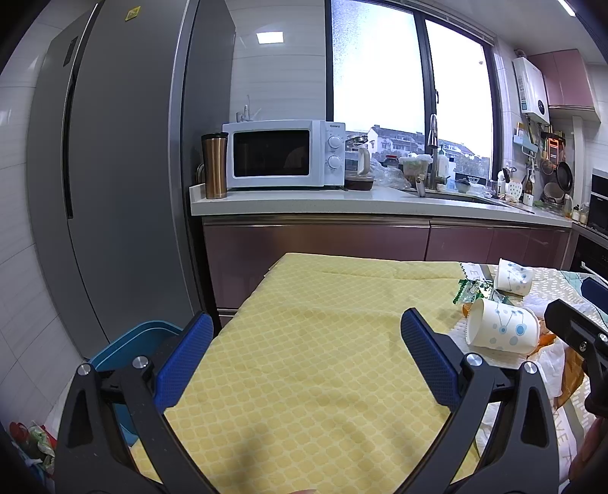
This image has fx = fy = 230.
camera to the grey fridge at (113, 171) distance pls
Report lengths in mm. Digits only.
474
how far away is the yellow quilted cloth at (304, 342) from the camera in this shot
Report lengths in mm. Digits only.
243
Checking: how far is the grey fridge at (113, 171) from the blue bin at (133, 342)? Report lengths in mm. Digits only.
495
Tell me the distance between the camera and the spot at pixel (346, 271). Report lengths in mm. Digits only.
401
